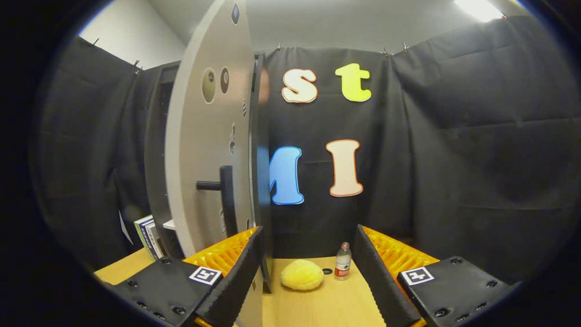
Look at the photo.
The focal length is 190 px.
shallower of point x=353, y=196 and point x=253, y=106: Point x=253, y=106.
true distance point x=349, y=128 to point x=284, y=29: 917 mm.
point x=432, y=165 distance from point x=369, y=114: 443 mm.
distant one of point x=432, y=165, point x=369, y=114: Point x=369, y=114.
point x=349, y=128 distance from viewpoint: 893 mm.
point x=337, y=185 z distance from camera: 882 mm.
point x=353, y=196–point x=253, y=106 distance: 672 mm.
